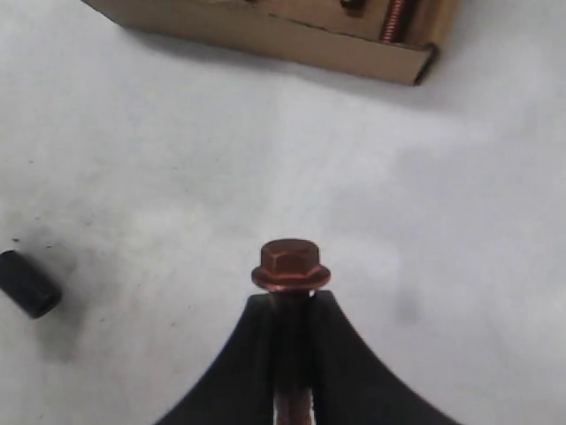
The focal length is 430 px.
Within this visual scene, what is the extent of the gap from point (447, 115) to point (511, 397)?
13.4 cm

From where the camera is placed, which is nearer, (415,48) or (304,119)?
(415,48)

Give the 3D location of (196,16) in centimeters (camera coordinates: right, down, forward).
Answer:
(-3.9, -7.7, 19.0)

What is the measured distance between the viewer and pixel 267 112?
0.724 feet

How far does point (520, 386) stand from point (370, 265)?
0.281 feet

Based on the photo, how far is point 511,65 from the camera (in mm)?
198

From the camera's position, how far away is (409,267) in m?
0.21

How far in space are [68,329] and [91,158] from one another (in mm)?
96

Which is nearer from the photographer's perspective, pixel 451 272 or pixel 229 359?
pixel 229 359

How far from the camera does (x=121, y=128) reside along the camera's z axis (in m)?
0.23

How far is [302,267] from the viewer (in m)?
0.10

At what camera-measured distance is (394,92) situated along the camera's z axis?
209mm

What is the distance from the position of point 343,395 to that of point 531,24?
19.3 cm

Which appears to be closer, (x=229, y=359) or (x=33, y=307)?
(x=229, y=359)

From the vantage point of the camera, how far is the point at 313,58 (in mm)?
203

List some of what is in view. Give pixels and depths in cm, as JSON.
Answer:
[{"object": "sleeve", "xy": [29, 283], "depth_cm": 23.6}, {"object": "copper bolt", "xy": [290, 266], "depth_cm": 9.8}]

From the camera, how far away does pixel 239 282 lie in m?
0.23

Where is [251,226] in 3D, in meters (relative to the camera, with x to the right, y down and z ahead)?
(-0.018, 0.017, 0.224)
